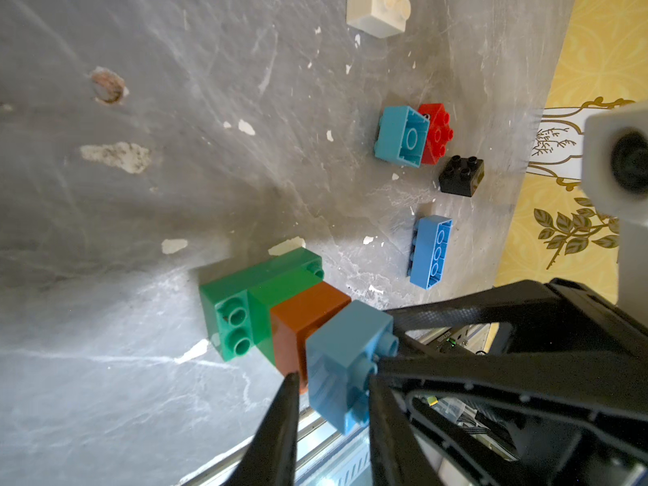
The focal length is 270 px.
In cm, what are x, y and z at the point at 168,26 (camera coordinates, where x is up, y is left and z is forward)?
(7.4, 5.6, 9.8)

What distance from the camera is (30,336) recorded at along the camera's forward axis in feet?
0.315

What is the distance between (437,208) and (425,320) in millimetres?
183

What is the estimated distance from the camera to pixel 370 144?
0.618ft

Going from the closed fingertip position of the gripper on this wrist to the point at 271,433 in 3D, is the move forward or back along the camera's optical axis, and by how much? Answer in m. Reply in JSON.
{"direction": "back", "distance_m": 0.028}

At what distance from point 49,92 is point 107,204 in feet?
0.113

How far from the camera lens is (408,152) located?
0.194 metres

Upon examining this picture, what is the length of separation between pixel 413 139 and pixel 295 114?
0.090m

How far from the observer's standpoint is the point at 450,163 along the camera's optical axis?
27.7 centimetres

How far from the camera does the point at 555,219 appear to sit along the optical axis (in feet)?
1.794

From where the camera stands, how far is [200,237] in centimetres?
12.6

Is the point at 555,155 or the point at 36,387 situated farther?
the point at 555,155

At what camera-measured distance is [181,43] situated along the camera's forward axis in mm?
101

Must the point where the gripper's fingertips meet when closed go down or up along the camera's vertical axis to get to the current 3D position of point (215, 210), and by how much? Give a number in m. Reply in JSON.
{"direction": "up", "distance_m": 0.062}

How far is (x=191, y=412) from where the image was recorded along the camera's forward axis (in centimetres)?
14.7

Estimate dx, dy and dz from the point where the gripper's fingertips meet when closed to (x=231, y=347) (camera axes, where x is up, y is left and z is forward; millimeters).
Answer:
(3, 44, 30)

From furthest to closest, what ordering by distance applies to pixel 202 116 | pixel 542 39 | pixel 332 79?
pixel 542 39, pixel 332 79, pixel 202 116

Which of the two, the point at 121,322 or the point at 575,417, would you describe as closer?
the point at 575,417

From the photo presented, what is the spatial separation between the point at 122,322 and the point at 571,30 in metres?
0.807

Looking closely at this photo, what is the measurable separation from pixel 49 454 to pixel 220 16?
174 millimetres

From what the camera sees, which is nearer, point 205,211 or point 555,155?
point 205,211

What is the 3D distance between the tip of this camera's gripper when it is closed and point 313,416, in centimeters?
15.3

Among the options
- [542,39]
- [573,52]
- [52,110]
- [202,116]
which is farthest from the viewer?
[573,52]

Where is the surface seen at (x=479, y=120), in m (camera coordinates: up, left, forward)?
(0.132, -0.179, 0.306)

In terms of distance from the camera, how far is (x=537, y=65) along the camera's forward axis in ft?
1.326

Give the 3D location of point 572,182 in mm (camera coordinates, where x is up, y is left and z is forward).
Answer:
(112, -493, 525)

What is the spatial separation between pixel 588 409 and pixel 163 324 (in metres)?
0.166
